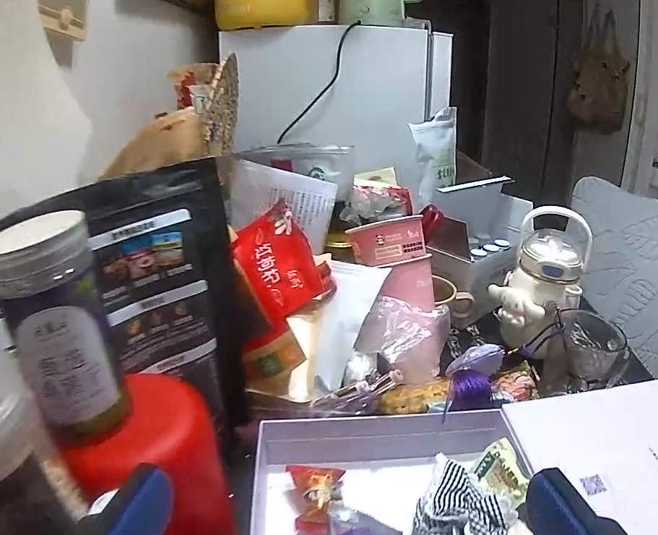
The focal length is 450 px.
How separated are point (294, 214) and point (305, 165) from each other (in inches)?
3.44

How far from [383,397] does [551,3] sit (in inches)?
131.20

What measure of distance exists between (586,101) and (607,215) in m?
1.583

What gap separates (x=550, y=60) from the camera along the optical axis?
2.679m

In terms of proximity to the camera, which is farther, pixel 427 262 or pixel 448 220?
pixel 448 220

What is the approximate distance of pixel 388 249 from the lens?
45.5cm

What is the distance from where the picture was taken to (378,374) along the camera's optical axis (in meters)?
0.393

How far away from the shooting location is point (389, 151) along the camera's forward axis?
98.3cm

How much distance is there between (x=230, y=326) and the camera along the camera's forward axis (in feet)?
1.152

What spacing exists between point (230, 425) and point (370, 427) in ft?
0.415

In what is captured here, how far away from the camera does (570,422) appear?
340 millimetres

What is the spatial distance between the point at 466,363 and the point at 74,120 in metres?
0.511

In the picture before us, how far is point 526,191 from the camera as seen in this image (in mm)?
3198

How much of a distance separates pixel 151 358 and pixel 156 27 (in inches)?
27.48

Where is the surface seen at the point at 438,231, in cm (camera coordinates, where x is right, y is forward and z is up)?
(14.7, 58.5, 5.0)

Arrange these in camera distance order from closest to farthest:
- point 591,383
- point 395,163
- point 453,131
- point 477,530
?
point 477,530
point 591,383
point 453,131
point 395,163

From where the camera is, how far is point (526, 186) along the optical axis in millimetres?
3181

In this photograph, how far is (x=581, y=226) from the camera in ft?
1.577

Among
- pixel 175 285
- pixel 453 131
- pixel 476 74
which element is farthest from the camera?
pixel 476 74

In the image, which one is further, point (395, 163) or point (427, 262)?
point (395, 163)

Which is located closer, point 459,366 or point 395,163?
point 459,366

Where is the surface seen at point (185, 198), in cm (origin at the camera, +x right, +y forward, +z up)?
(-10.4, 31.0, 5.3)

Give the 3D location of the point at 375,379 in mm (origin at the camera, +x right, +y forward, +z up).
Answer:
(42, 389, -100)
